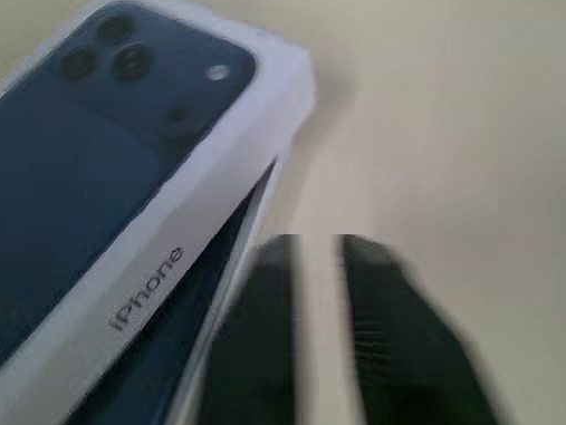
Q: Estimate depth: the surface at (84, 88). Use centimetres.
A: 11.8
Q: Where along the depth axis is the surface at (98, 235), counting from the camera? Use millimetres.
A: 96
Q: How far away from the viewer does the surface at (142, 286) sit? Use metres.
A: 0.095
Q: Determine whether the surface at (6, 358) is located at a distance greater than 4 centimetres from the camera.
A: yes
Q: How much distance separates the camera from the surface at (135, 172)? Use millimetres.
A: 103
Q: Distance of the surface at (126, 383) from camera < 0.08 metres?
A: no
